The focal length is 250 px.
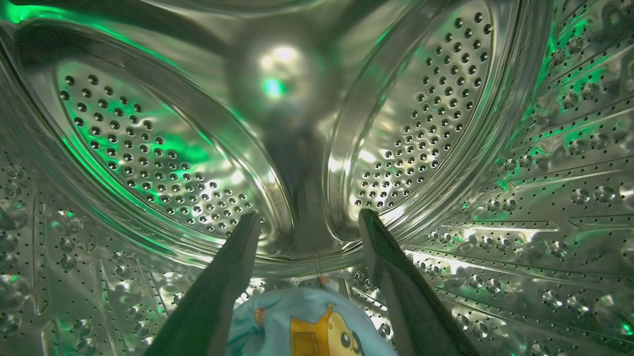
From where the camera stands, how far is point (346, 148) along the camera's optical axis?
11.78 inches

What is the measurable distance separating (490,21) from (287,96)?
0.714ft

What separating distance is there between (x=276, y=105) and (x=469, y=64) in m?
0.216

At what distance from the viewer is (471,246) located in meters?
0.285

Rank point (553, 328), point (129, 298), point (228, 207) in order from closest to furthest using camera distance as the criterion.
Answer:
point (553, 328)
point (129, 298)
point (228, 207)

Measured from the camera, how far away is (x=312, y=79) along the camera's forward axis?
0.820 ft

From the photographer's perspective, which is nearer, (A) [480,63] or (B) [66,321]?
(B) [66,321]

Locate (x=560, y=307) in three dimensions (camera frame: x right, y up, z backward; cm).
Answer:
(19.9, -10.6, -19.8)

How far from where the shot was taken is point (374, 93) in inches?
10.62

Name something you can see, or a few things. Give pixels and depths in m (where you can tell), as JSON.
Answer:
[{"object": "perforated steel drum", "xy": [144, 149], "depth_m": 0.283}, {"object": "clothes", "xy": [306, 326]}]

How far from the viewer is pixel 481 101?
287mm

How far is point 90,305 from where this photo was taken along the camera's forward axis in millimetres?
223

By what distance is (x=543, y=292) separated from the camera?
0.697ft

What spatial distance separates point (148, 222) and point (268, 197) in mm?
157

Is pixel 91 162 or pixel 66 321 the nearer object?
pixel 66 321

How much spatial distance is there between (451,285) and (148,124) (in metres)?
0.380

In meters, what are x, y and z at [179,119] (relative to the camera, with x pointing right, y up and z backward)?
(-0.149, 0.064, -0.269)

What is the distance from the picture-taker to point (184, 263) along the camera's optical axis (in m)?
0.329
